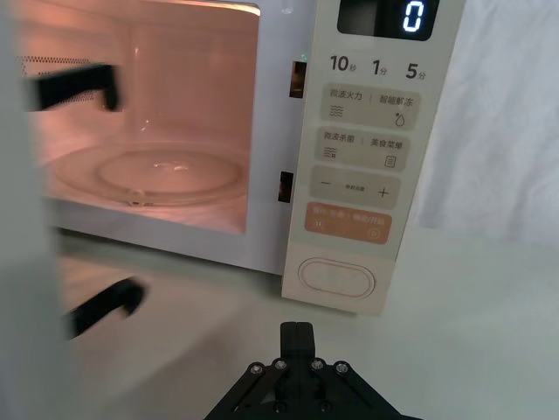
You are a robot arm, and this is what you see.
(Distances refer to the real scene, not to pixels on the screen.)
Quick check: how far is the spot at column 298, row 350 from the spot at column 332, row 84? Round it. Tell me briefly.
Best guess: 6 in.

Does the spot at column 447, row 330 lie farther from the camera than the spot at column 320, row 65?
Yes

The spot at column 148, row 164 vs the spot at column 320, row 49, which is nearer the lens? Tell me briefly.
Looks like the spot at column 320, row 49.

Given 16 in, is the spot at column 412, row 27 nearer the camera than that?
Yes

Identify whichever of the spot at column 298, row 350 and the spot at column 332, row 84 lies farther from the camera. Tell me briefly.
The farther one is the spot at column 332, row 84.

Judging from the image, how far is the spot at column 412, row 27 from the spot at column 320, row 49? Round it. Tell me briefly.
Best guess: 2 in.

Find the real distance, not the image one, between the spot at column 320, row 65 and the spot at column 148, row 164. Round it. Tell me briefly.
My estimate is 12 in.

